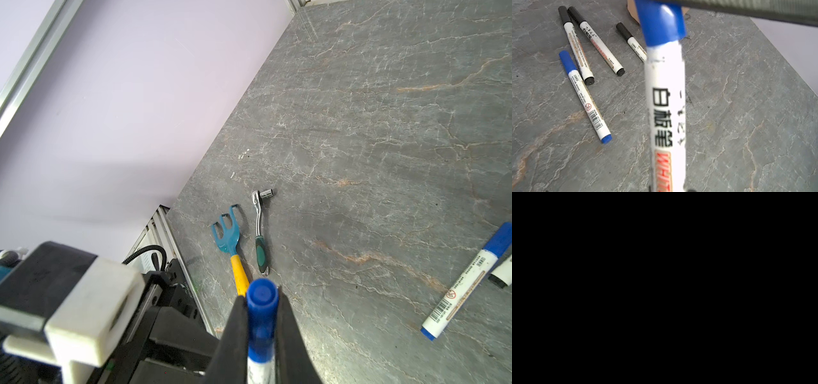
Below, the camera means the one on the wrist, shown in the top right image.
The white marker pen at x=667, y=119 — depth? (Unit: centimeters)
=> It's about 6.7 cm away.
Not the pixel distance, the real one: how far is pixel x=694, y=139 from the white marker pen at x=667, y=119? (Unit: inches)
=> My estimate is 11.0 in.
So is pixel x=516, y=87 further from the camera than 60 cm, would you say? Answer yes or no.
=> No
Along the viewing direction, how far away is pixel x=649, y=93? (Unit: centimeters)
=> The camera is 6.7 cm from pixel x=649, y=93.
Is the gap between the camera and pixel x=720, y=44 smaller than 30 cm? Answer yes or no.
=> No
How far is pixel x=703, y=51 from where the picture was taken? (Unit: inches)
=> Pixel x=703, y=51 sits about 17.6 in away.
